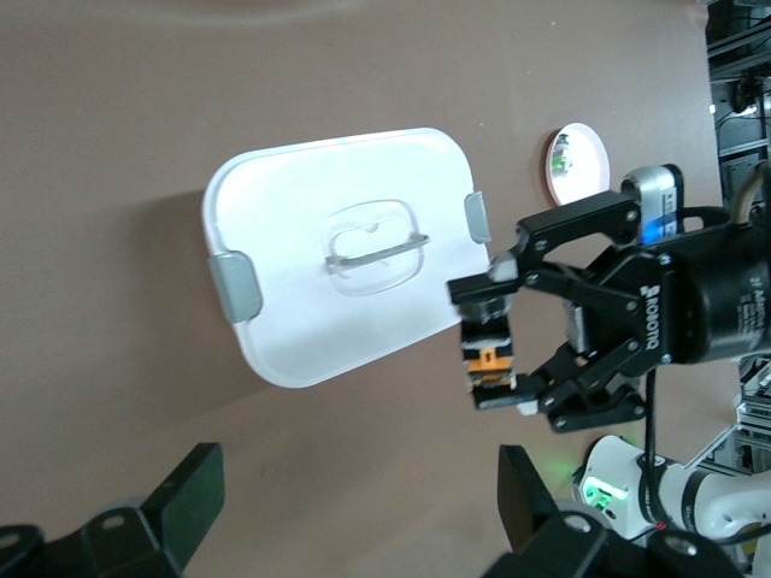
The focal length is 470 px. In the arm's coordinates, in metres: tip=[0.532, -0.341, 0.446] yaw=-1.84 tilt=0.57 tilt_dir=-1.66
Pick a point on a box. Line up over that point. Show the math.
Box: at (349, 246)
Where the gripper would land: (177, 353)
Gap right in the image ≈ 0.149 m
Gap up in the image ≈ 0.117 m
Image right, in the arm's axes = (cos(yaw), sin(yaw)) = (cos(-1.84), sin(-1.84)) = (-0.266, -0.964)
Image up, in the arm's axes = (-sin(yaw), cos(yaw)) = (0.964, -0.266)
Move = gap right × image right + gap up × image up = 0.149 × (-0.266, -0.964) + 0.117 × (0.964, -0.266) = (0.073, -0.175) m
Goal = tip + move = (0.532, -0.341) + (0.073, -0.175) = (0.605, -0.516) m
Length of the move = √(0.073² + (-0.175)²) = 0.190 m
Lined up to begin with (within 0.02 m)? 0.190 ≥ 0.02, so no
